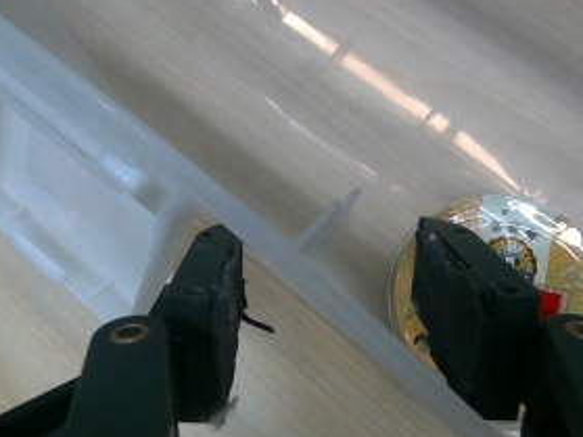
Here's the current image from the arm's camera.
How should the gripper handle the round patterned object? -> Grip it gently by its edges so that the shiny decorated surface doesn't get scratched.
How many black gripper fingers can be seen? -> Two
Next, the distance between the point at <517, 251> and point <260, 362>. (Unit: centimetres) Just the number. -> 9.8
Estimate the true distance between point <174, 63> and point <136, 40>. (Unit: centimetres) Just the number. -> 2.2
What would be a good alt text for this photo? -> A black two-fingered gripper reaches over the wall of a clear plastic container on a wood-grain surface, with a shiny round decorated object by one finger.
